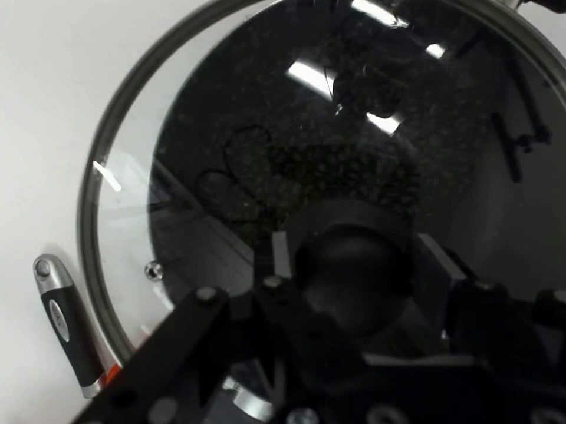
estimated depth of the knob at x=354, y=265 = 17 centimeters
estimated depth of the spot at pixel x=529, y=137 = 23 centimeters
the spot at pixel x=226, y=167 depth value = 24 centimeters
distance from camera to the spot at pixel x=345, y=274 = 17 centimeters
distance camera to the spot at pixel x=216, y=98 = 23 centimeters
the knob at x=354, y=265 to the spot at pixel x=175, y=109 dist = 13 centimeters
farther from camera (the spot at pixel x=328, y=341 vs the spot at pixel x=280, y=254) = the spot at pixel x=280, y=254
